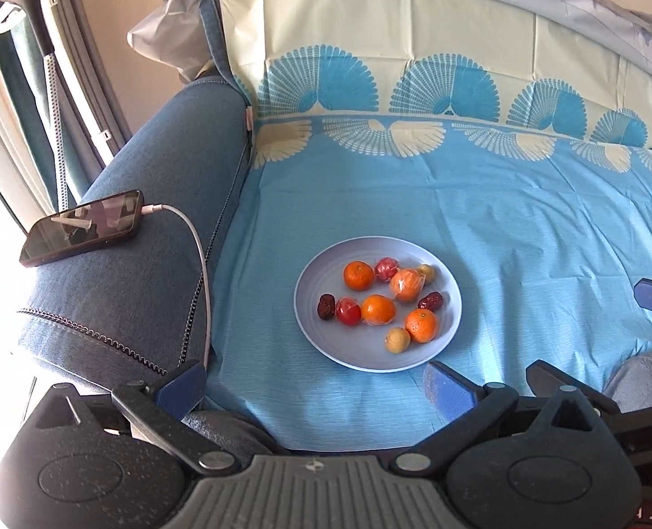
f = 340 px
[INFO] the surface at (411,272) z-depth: 0.389m
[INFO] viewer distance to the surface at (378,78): 0.647m
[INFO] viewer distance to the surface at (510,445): 0.058m
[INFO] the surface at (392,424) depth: 0.310m
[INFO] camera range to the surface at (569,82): 0.590m
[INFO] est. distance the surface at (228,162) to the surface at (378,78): 0.380m
